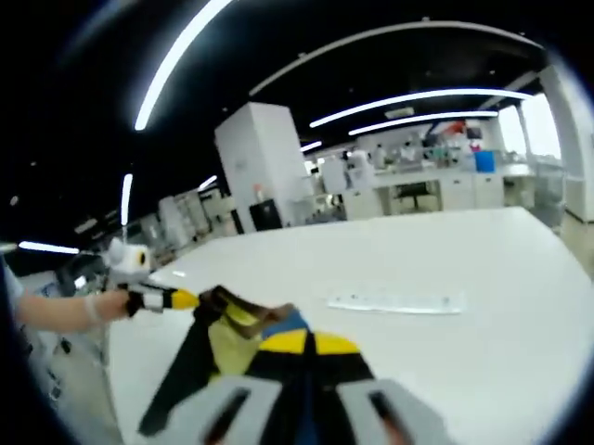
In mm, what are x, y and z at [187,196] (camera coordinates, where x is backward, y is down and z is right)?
(-5177, -1329, -3700)

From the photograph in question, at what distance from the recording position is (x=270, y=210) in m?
2.622

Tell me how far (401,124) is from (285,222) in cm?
475.4

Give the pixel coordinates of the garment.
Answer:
[222,337]

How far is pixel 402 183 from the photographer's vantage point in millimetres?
1883

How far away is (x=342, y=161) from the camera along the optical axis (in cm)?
221.4

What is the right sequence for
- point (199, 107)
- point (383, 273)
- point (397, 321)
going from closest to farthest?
point (397, 321) → point (383, 273) → point (199, 107)

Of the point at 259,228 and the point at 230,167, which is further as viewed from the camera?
the point at 230,167

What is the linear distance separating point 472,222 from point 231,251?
3.873ft

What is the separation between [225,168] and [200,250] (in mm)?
2305

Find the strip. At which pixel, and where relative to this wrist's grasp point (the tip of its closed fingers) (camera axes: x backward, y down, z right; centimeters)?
(395, 300), offset (-21.6, 6.9, 16.9)

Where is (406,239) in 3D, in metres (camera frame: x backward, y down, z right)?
(-0.574, 0.004, 0.327)

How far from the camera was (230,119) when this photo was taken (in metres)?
2.665

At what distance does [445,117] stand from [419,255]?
6291 millimetres

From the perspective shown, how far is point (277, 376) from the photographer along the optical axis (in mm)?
61

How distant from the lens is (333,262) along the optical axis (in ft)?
1.923

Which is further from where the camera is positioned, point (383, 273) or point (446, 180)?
point (446, 180)

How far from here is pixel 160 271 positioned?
3.905 feet

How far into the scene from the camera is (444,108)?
371.9 cm
